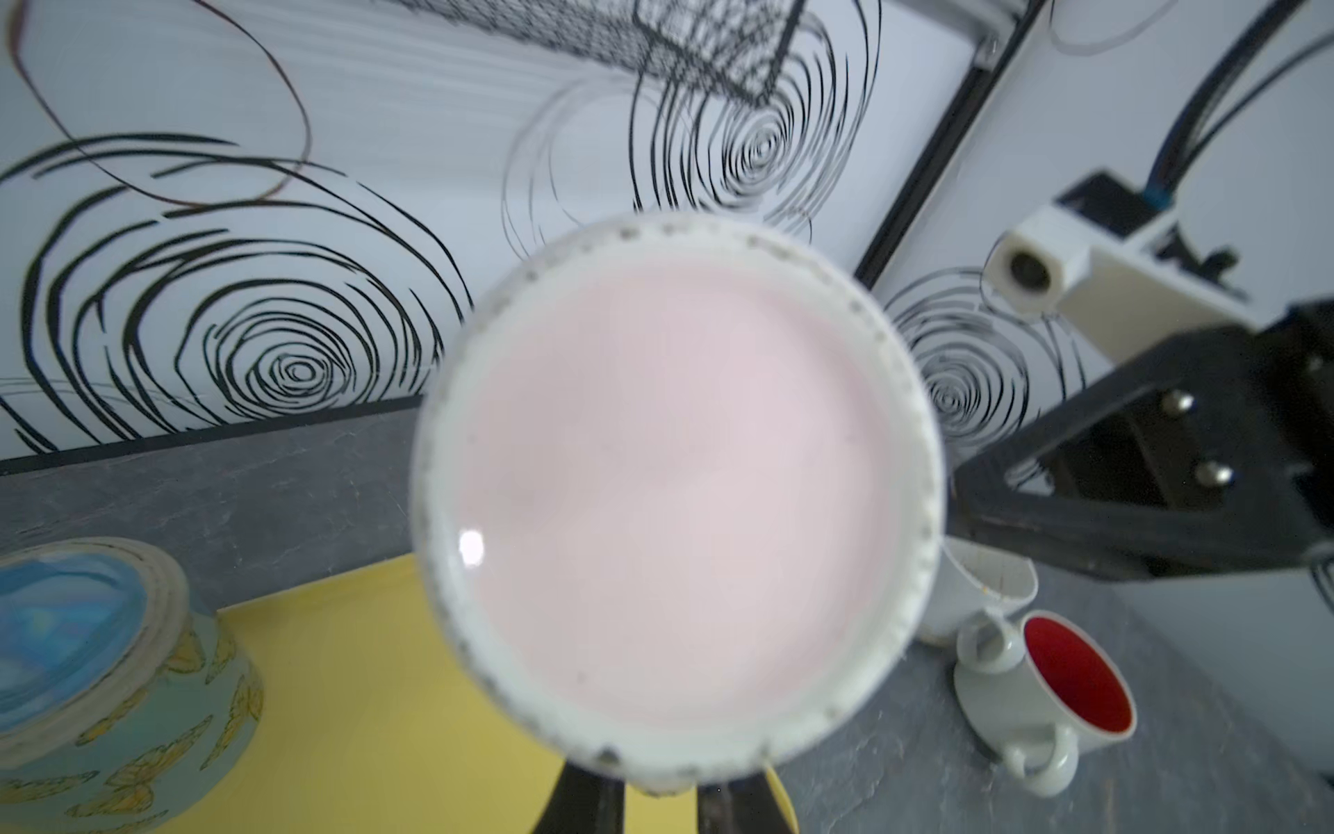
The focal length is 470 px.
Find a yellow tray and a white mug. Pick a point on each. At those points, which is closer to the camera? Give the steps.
Yellow tray: pixel (382, 745), depth ≈ 26.5 cm
White mug: pixel (1039, 687), depth ≈ 32.9 cm
Compare the depths: 26.5 < 32.9
Closer: yellow tray
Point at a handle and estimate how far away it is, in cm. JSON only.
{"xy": [1011, 641], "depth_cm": 33.9}
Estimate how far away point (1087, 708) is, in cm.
35.5
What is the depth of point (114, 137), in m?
0.275
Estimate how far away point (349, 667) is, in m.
0.285
